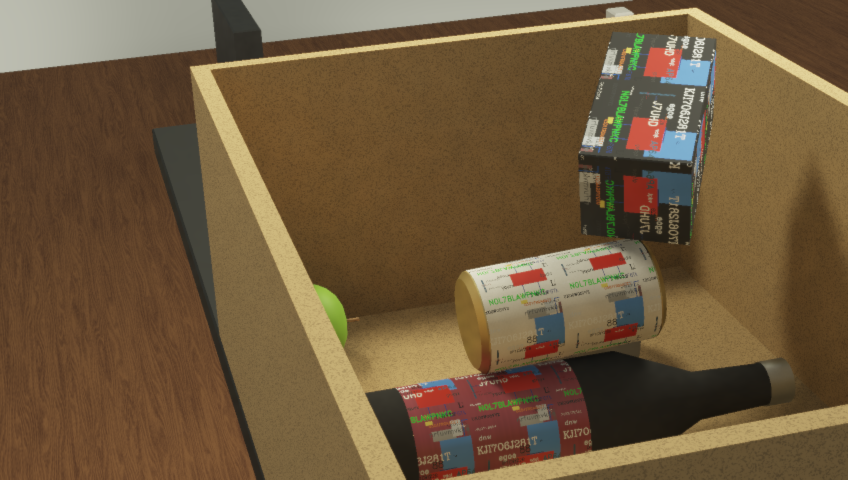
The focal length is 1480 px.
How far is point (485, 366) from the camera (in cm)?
91.7
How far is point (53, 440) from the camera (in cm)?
285.1
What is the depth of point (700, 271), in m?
1.204
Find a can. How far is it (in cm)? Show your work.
Pixel: (560, 304)
Opposite edges: (458, 325), (663, 284)
Apparent size = √((663 − 458)² + (325 − 284)²) = 209 px
True size ≈ 13.2 cm
Depth = focal length × true size ÷ apparent size = 1480 × 13.2 ÷ 209 = 93.5 cm
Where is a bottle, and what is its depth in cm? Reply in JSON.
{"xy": [561, 410], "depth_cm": 91.1}
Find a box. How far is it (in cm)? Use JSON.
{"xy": [647, 138], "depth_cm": 90.9}
